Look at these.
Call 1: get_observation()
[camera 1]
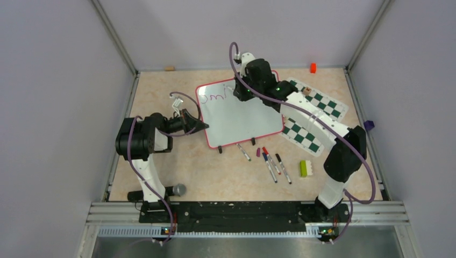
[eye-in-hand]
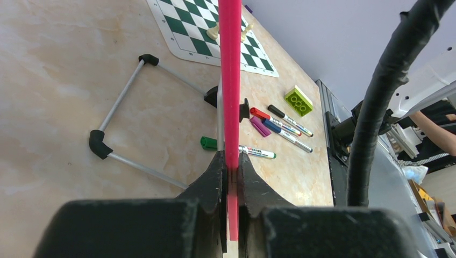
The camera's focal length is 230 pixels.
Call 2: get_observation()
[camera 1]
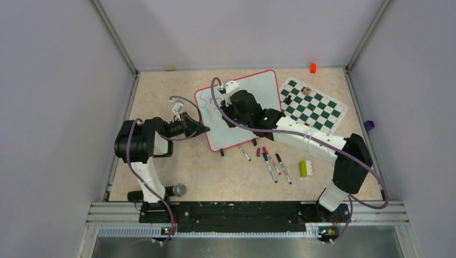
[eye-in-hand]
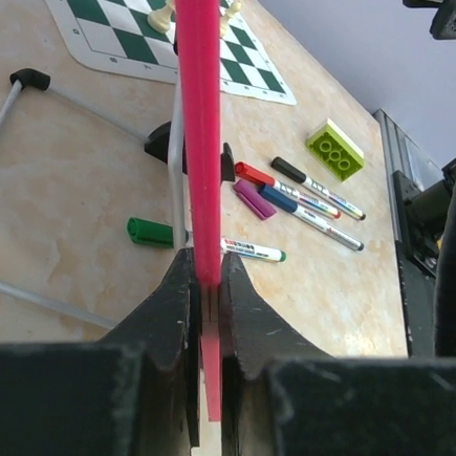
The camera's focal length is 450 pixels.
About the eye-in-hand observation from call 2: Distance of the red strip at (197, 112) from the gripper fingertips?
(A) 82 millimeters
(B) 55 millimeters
(A) 82 millimeters
